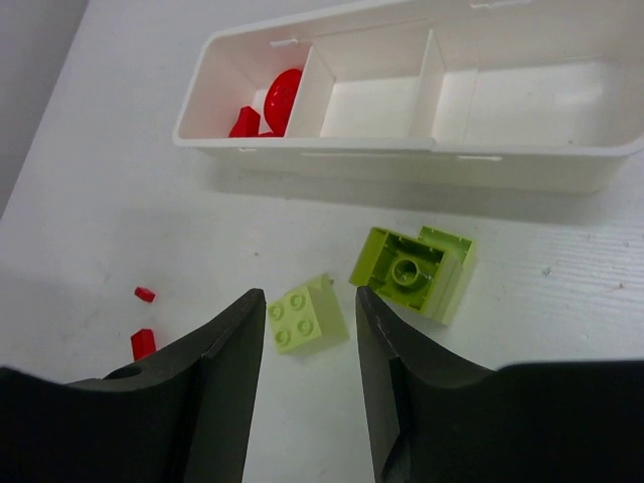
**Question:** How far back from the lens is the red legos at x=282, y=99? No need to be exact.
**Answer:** roughly 30 centimeters

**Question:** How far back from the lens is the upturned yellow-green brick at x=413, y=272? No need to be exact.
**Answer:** roughly 19 centimeters

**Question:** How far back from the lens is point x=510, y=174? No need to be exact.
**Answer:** roughly 20 centimeters

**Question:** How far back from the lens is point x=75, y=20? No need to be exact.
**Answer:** roughly 62 centimeters

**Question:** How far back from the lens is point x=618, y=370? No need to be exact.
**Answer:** roughly 3 centimeters

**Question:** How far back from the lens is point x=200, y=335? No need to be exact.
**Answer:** roughly 10 centimeters

